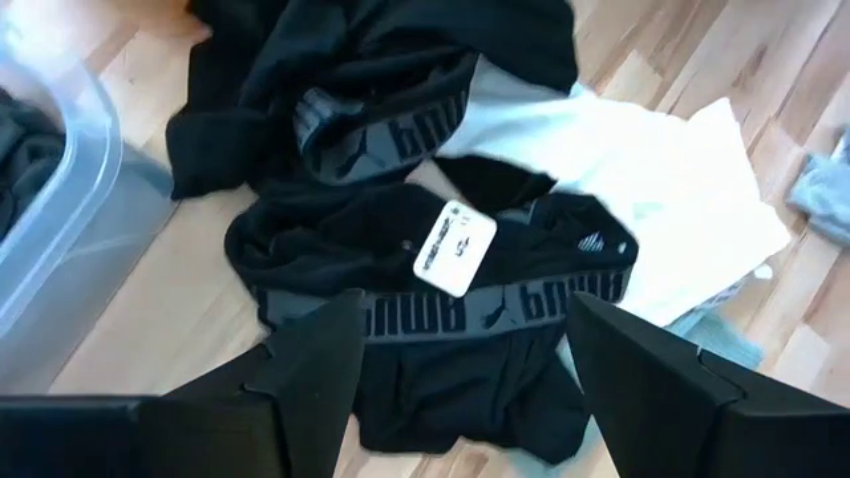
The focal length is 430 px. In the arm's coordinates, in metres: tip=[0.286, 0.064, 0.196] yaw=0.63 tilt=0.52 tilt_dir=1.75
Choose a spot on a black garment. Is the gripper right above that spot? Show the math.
Black garment: pixel (433, 295)
Going straight down, the gripper lands at: (383, 303)
Offset right in the image ~ 0.029 m
Offset up in the image ~ 0.005 m
Image right, in the arm's axes = (cos(yaw), sin(yaw)) = (cos(0.63), sin(0.63)) = (0.808, 0.589)
Image up, in the arm's axes = (-sin(yaw), cos(yaw)) = (-0.589, 0.808)
Move = offset right * image right + offset up * image up = 0.029 * (0.808, 0.589) + 0.005 * (-0.589, 0.808) = (0.020, 0.021) m
New position = tip + move = (0.286, 0.064) + (0.020, 0.021) = (0.306, 0.085) m
Length of the move = sqrt(0.020**2 + 0.021**2) = 0.029 m
Lined up (within 0.02 m)? 0.029 >= 0.02, so no
